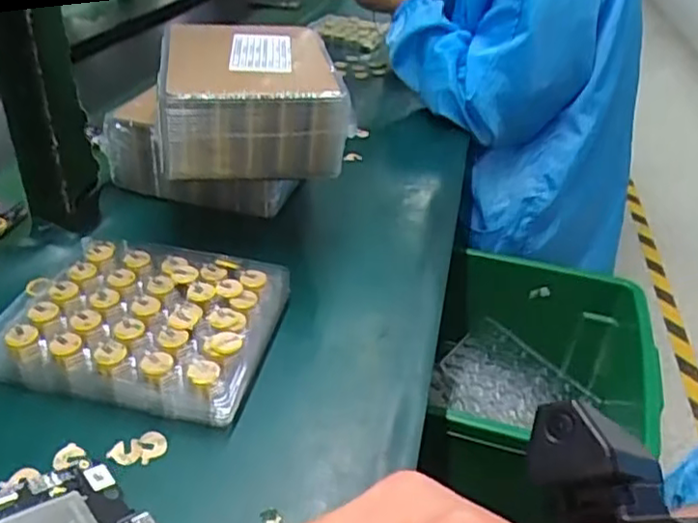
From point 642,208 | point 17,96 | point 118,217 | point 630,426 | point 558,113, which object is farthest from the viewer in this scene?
point 642,208

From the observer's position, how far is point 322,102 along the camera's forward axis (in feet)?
1.514

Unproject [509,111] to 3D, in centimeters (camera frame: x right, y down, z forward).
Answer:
(20.4, -19.2, 81.9)

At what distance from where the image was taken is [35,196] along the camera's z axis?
51.2 cm

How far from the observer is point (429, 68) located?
76.5 centimetres

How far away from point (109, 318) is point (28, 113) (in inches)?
7.05

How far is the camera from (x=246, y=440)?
377 millimetres

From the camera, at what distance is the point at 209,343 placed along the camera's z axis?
1.317 ft

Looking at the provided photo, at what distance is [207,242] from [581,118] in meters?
0.542

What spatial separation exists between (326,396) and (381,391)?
0.037 meters

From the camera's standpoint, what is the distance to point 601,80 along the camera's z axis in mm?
909

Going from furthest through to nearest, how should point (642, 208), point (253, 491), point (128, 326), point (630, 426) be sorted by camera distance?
1. point (642, 208)
2. point (630, 426)
3. point (128, 326)
4. point (253, 491)

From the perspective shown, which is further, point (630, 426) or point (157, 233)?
point (630, 426)

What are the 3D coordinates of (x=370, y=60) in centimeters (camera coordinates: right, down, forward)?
(3.4, -32.5, 102.4)

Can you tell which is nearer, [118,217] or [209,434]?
[209,434]

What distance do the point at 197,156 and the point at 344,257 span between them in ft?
0.511

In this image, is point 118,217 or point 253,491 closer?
point 253,491

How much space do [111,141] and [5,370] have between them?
0.850ft

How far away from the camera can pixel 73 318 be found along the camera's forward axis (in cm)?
41.3

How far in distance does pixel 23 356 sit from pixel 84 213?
0.178 meters

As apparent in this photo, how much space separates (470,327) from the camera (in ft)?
2.756

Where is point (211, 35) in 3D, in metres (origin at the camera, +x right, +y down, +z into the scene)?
(-0.107, -0.176, 0.485)

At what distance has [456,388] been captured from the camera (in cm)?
73.8
